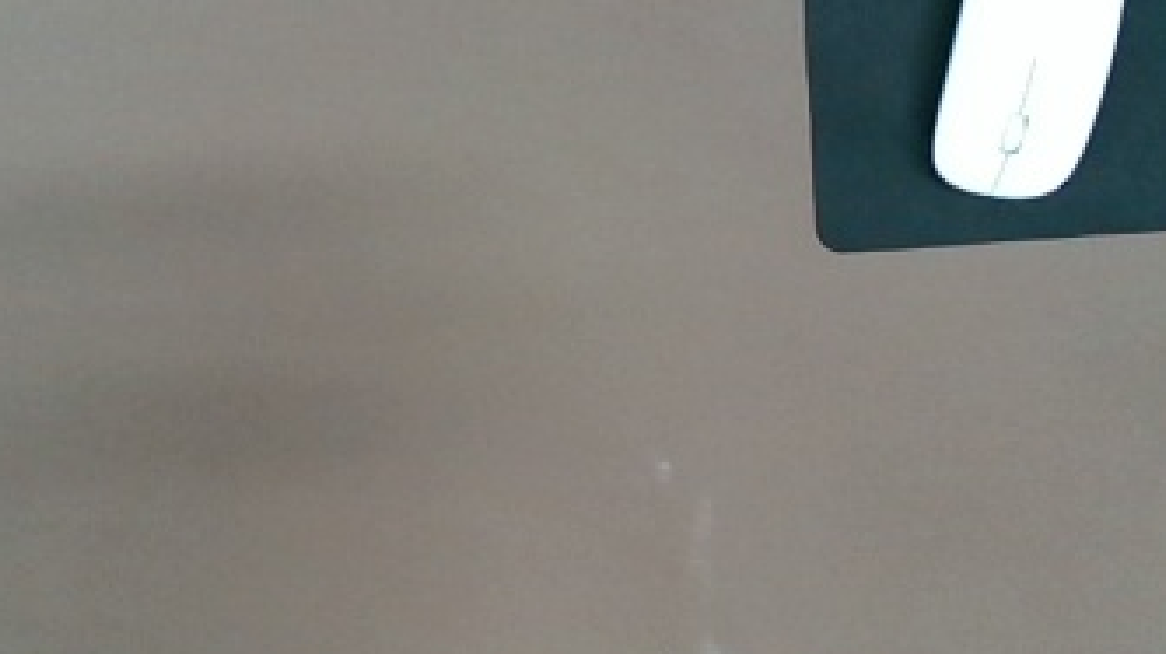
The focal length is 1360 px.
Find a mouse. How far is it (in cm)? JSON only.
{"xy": [1041, 1], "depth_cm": 49.7}
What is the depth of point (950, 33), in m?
0.524
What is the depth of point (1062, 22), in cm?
49.7
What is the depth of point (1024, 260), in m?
0.538
